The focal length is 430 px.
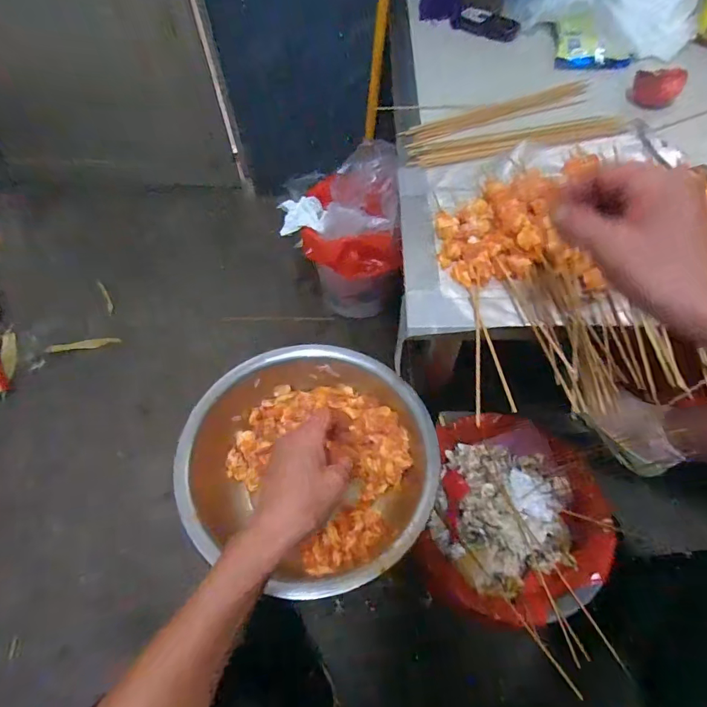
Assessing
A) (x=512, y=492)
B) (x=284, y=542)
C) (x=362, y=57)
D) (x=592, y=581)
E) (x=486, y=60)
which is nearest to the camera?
(x=284, y=542)

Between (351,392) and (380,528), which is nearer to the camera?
(380,528)

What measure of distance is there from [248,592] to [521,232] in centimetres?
41.6

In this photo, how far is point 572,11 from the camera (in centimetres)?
70.2

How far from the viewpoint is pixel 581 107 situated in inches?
26.55

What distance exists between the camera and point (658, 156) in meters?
0.565

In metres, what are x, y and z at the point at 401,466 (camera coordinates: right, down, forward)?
(0.064, 0.149, 0.570)

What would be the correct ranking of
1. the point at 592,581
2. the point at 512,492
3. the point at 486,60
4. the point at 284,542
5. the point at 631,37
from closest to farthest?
the point at 284,542
the point at 592,581
the point at 512,492
the point at 631,37
the point at 486,60

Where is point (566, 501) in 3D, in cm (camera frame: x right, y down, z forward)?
(30.1, 20.9, 60.7)

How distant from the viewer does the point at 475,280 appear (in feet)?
1.495

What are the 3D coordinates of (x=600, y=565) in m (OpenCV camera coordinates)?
(0.310, 0.266, 0.539)

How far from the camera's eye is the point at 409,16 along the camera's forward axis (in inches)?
31.62

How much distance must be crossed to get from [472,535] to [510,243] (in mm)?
404

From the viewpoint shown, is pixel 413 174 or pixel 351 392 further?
pixel 351 392

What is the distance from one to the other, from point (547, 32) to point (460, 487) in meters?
0.767

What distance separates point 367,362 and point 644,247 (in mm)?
384

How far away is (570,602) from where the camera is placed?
513mm

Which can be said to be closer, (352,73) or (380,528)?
(380,528)

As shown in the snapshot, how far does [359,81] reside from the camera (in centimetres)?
94.1

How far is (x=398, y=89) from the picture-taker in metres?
0.918

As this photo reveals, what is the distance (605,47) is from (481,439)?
63.7 centimetres

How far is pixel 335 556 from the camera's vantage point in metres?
0.524

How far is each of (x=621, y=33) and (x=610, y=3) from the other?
0.055 meters
